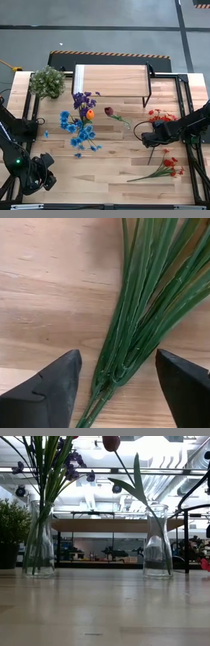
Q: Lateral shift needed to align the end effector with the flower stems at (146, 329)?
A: right 1.2 cm
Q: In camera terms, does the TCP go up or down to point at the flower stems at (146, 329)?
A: up
